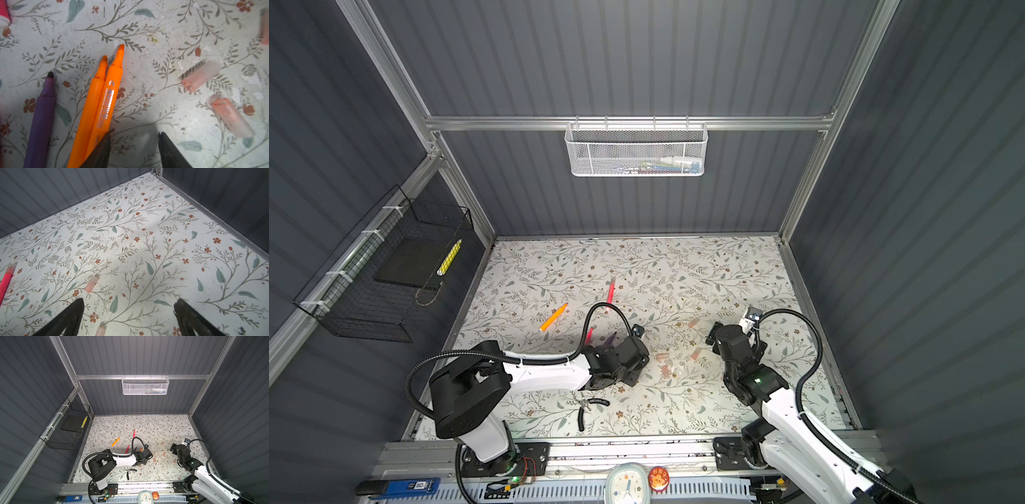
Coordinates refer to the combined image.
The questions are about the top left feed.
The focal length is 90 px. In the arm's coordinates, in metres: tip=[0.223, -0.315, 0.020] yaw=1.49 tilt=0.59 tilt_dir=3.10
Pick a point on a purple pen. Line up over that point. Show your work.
Purple pen: pixel (42, 116)
Where the gripper would land: (134, 134)
Error right in the picture ≈ -0.094 m
Error up in the picture ≈ 0.020 m
Picture right, in the arm's axes = (cos(yaw), sin(yaw)) = (cos(1.49), sin(1.49)) = (0.081, 0.997)
Picture up, in the arm's axes = (-sin(yaw), cos(yaw)) = (-0.997, 0.081)
Move = error right * picture right + error up * picture up = -0.094 * (0.081, 0.997) + 0.020 * (-0.997, 0.081) = (-0.028, -0.092) m
Target = tip + move = (0.223, -0.315) + (-0.028, -0.092) = (0.195, -0.407) m
Distance to move = sqrt((-0.028)^2 + (-0.092)^2) = 0.096 m
Lined up before moving (within 0.02 m)? 0.096 >= 0.02, so no
